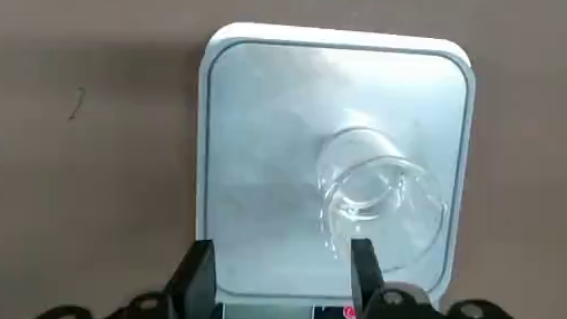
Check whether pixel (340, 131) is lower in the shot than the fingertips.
No.
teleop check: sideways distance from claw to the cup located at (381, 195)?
Right 48 mm.
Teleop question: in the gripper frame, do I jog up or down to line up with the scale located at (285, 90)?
Up.
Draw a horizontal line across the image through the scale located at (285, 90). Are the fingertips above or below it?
Below.
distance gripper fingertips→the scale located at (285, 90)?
91 mm.
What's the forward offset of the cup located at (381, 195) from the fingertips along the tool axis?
82 mm.
